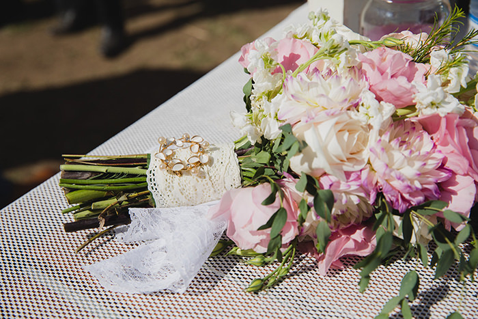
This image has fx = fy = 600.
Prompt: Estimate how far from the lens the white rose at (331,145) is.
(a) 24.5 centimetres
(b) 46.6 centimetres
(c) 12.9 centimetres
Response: (b) 46.6 centimetres

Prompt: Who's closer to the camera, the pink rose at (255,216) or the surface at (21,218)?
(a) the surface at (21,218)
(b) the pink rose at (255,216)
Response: (b) the pink rose at (255,216)

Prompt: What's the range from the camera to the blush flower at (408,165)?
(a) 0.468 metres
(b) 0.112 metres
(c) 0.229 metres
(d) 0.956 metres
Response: (a) 0.468 metres

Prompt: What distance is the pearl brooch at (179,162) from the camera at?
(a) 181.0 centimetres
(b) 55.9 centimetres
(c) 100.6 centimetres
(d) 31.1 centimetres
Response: (b) 55.9 centimetres

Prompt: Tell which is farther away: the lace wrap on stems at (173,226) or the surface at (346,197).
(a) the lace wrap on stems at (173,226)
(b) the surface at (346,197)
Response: (a) the lace wrap on stems at (173,226)

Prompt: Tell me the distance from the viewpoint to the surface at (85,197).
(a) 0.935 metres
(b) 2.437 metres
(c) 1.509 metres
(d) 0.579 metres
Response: (d) 0.579 metres

